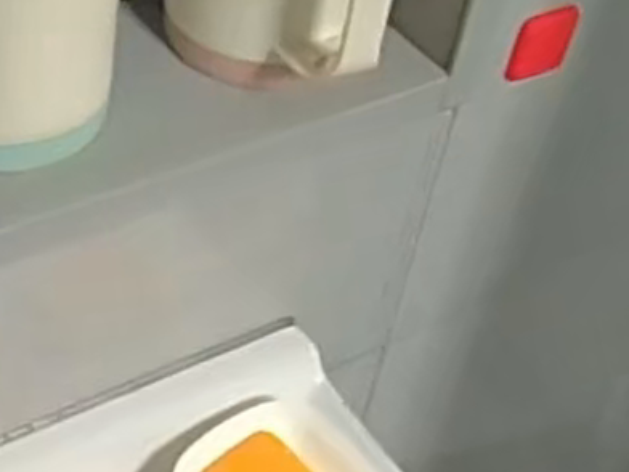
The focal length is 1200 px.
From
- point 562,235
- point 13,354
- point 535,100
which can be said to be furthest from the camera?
point 562,235

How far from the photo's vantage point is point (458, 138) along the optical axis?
0.711 metres

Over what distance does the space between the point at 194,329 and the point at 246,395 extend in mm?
49

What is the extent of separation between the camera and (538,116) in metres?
0.735

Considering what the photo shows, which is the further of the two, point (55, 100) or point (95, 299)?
point (95, 299)

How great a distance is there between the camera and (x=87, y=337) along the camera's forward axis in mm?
685

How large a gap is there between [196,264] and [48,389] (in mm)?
112

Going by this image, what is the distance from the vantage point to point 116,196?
677mm

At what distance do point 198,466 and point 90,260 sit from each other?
0.130 m

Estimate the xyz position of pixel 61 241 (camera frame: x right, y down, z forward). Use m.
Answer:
(-0.142, 0.003, 0.666)

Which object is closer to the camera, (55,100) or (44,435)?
(55,100)

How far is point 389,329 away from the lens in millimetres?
817

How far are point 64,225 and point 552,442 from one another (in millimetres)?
918

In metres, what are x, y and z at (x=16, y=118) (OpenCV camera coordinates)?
(-0.097, -0.038, 0.383)

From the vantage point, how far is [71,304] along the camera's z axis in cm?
67.5

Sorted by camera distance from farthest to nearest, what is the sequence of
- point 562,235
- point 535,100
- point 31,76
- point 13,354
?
point 562,235, point 535,100, point 13,354, point 31,76

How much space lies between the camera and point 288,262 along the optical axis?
72.0 cm

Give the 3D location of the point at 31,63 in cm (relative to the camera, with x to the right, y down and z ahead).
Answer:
(-9.1, -5.5, 37.7)

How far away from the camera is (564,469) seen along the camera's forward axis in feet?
4.797

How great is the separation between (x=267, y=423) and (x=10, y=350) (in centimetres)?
14.9

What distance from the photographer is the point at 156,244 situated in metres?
0.694

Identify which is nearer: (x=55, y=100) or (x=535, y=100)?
(x=55, y=100)
